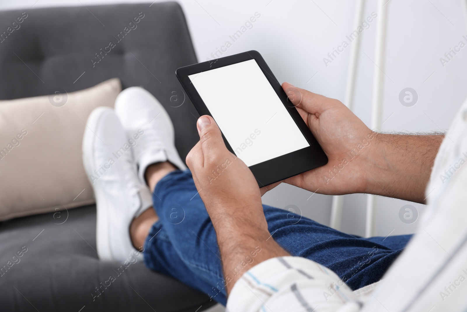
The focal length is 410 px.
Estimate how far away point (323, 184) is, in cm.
53.4
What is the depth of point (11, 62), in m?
0.755
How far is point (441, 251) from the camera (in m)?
0.246
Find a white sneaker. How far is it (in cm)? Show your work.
Pixel: (112, 183)
Endpoints: (104, 107), (122, 261)
Span in the image = √((122 - 104)² + (261 - 107)²) = 155 px
True span ≈ 26.2 cm
Distance from the camera = focal length × true span / span in the image = 410 × 26.2 / 155 = 69.3 cm
